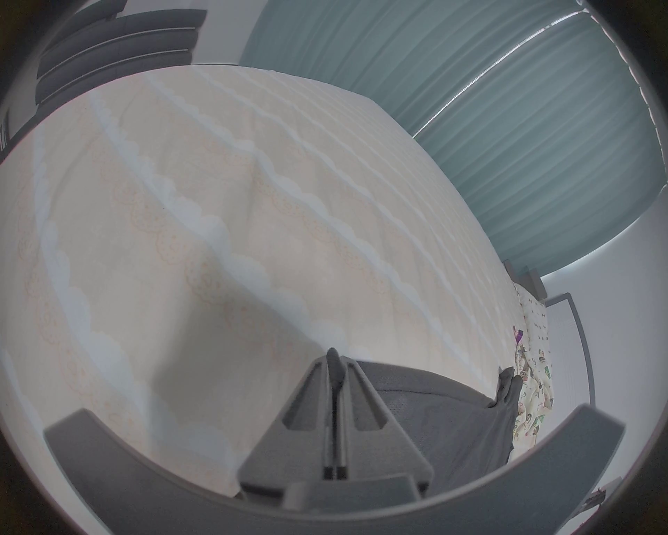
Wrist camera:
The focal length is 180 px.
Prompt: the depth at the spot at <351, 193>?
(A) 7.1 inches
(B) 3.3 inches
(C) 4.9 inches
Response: A

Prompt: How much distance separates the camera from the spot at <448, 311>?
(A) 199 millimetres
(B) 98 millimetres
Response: A

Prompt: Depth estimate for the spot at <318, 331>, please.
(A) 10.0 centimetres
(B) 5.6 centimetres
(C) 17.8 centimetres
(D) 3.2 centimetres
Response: A

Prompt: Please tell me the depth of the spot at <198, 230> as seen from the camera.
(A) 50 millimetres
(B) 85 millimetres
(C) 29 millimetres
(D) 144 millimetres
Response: B

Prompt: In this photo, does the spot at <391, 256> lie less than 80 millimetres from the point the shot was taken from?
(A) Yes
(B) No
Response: B

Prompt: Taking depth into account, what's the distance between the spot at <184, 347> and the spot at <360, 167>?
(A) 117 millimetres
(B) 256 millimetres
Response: B

